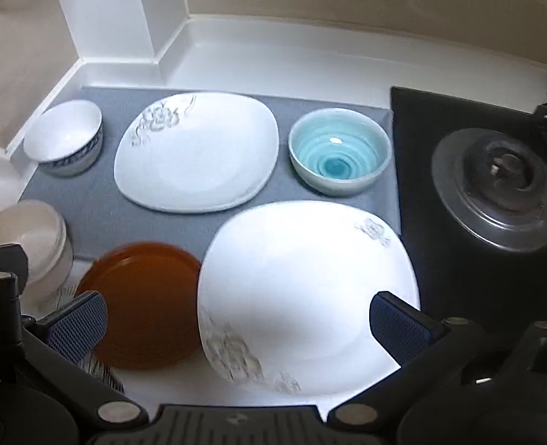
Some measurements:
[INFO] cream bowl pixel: 33,242
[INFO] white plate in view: True
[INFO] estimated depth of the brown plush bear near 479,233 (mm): Not in this picture
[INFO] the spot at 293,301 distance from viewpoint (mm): 409
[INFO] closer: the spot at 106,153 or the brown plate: brown plate
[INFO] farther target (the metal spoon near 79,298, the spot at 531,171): Not in frame
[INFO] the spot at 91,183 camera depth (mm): 496
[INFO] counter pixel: 305,52
